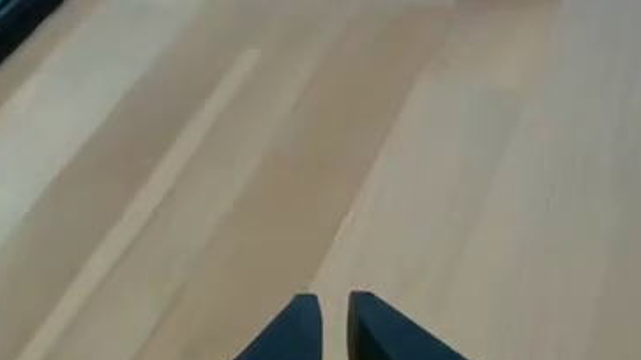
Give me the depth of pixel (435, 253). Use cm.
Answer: 21.8 centimetres.
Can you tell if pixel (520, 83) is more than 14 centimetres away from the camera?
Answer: Yes.
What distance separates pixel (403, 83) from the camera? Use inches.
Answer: 10.8 inches.
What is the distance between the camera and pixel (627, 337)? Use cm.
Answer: 19.0 centimetres.
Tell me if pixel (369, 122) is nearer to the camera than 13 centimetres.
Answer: No.
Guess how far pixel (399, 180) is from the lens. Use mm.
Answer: 241 millimetres.
